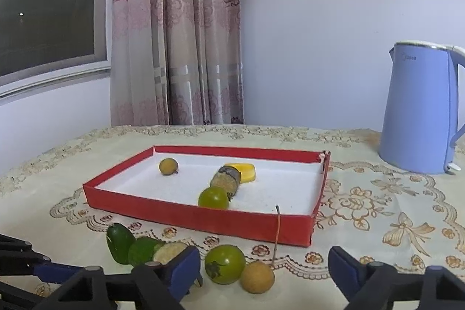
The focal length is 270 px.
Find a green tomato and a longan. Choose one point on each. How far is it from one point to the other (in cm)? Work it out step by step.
Green tomato: pixel (224, 263), depth: about 21.0 cm
Longan: pixel (257, 277), depth: about 20.5 cm
Difference in the image plane: about 2.8 cm
Depth difference = 21.0 - 20.5 = 0.5 cm
Straight-line distance = sqrt(difference in the image plane^2 + depth difference^2) = sqrt(2.8^2 + 0.5^2) = 2.8 cm
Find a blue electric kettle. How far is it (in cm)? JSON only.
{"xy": [423, 108], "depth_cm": 39.9}
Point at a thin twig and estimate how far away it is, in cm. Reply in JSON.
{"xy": [277, 230], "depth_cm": 25.8}
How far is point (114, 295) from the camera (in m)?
0.077
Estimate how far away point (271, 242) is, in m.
0.277
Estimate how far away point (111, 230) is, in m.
0.237
